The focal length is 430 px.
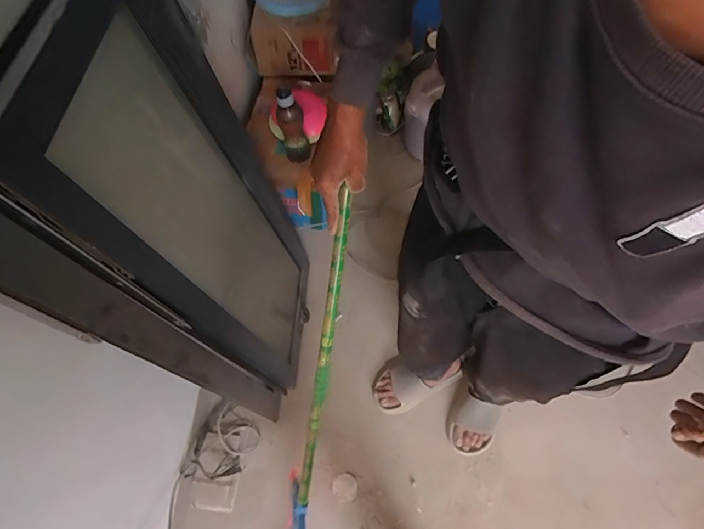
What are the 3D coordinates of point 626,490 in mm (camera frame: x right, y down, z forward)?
(654, 539, 1025)

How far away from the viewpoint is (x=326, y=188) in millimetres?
557

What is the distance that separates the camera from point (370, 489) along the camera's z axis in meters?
1.065

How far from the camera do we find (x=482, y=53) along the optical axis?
22.9 cm

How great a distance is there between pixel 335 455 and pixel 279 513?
0.670 feet

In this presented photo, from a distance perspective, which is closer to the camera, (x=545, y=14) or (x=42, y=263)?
(x=545, y=14)

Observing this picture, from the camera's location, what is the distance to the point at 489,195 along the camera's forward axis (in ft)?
1.048

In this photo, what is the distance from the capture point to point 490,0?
209mm

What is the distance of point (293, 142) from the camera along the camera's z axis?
119.1cm

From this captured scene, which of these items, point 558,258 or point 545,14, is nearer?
point 545,14

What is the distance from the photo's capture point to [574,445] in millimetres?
1049

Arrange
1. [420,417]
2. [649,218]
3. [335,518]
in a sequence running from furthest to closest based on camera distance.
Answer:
[420,417] > [335,518] > [649,218]

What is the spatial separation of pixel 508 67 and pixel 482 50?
0.018 m

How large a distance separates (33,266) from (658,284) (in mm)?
546

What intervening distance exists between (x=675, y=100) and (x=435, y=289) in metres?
0.337

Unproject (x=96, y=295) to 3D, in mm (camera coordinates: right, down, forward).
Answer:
(-315, 38, 531)

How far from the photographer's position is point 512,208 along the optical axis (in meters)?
0.299

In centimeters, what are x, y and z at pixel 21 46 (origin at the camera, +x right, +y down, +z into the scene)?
(-33.8, -22.3, 44.0)

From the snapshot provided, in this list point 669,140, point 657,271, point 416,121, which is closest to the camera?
point 669,140

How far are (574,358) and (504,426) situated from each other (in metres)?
0.721

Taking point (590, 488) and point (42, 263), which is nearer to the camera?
point (42, 263)

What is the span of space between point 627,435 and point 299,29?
142.1 centimetres

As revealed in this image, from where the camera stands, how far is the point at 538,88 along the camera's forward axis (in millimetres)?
213
